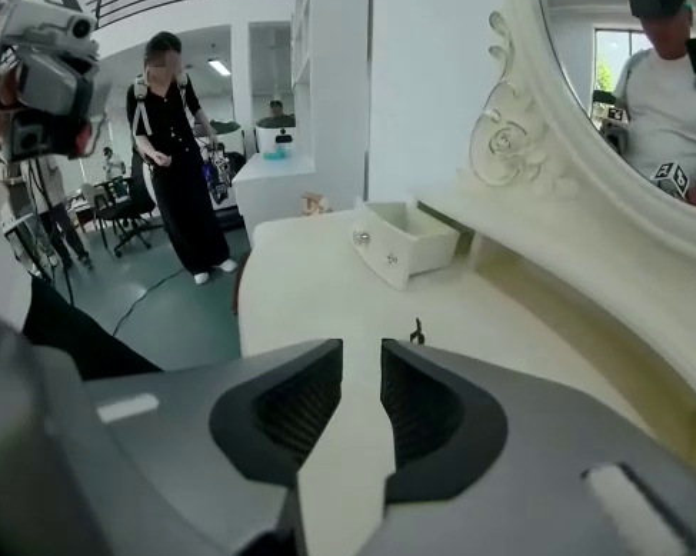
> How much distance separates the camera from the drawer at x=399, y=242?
Estimated at 26.7 centimeters.
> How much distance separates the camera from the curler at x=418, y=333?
Estimated at 22.2 centimeters.
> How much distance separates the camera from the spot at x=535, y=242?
Estimated at 20.2 centimeters.
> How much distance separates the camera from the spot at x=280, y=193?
Estimated at 93.8 centimeters.
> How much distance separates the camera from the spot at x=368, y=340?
Estimated at 23.7 centimeters.
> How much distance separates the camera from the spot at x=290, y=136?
Estimated at 187.1 centimeters.
